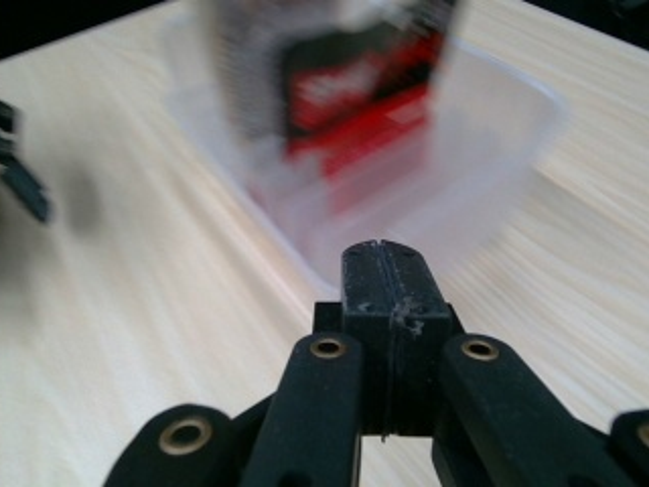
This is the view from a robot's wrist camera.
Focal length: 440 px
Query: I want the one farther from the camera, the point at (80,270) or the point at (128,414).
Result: the point at (80,270)
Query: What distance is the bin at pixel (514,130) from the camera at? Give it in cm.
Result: 24 centimetres
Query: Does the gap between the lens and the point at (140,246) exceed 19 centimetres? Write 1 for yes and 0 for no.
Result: 1
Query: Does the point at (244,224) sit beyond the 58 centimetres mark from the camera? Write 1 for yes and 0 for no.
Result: 0
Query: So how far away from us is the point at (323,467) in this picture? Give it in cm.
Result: 5 centimetres
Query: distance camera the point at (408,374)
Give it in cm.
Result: 8 centimetres
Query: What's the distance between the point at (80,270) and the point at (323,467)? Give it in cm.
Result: 29 centimetres
